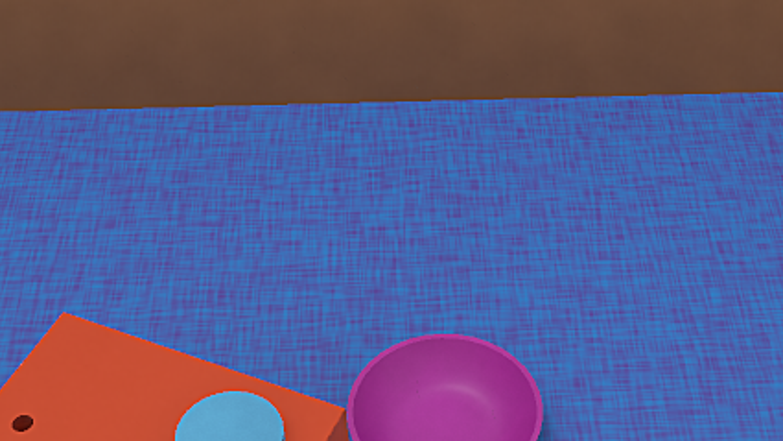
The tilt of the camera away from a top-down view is 45 deg.
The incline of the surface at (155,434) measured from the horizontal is 0 deg.
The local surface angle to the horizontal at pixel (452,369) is 43 deg.
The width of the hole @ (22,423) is 0.009 m.
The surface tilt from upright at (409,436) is 90 deg.
